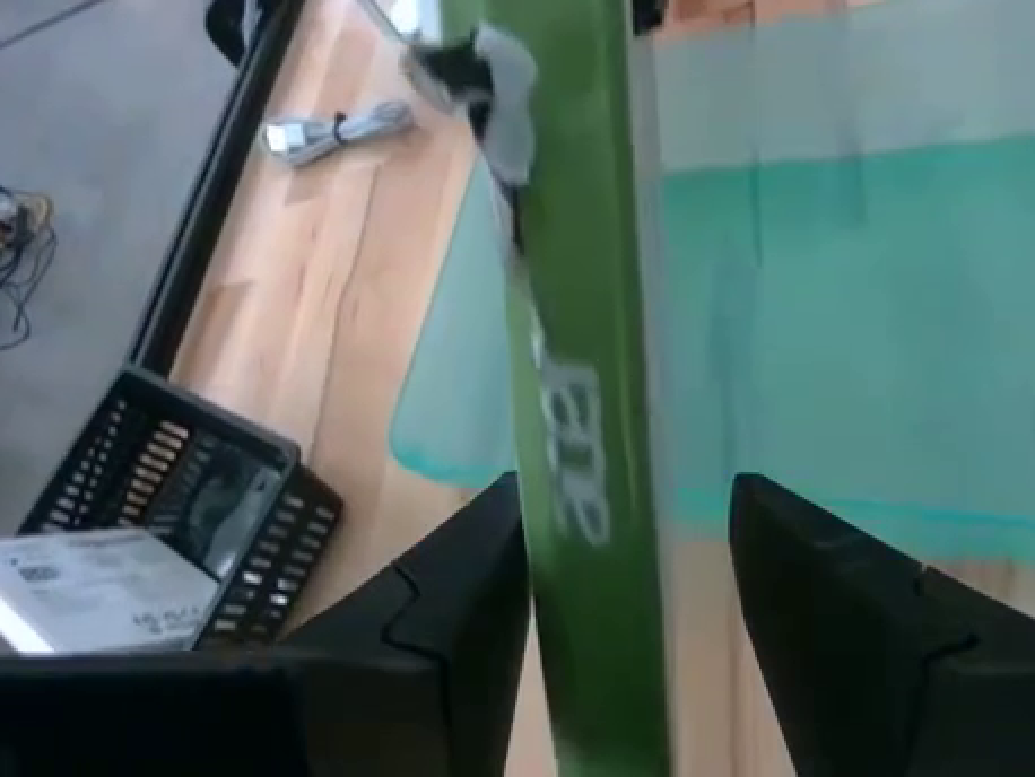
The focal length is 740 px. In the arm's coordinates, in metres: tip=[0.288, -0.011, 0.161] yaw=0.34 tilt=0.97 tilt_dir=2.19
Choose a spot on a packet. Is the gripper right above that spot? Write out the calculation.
Packet: pixel (572, 303)
Where the gripper would land: (785, 684)
Offset right in the picture ≈ 0.010 m (measured parallel to the ground, though from here the point appears left of the landing spot)
Offset up in the picture ≈ -0.001 m
Picture right, in the arm's axes = (cos(yaw), sin(yaw)) = (cos(0.34), sin(0.34)) = (0.943, 0.333)
Picture up, in the arm's axes = (-sin(yaw), cos(yaw)) = (-0.333, 0.943)
Move = offset right × picture right + offset up × picture up = 0.010 × (0.943, 0.333) + (-0.001) × (-0.333, 0.943) = (0.010, 0.002) m
Goal = tip + move = (0.288, -0.011) + (0.010, 0.002) = (0.298, -0.009) m
Length of the move = √(0.010² + 0.002²) = 0.010 m
Lined up (within 0.02 m)? 0.010 < 0.02, so yes
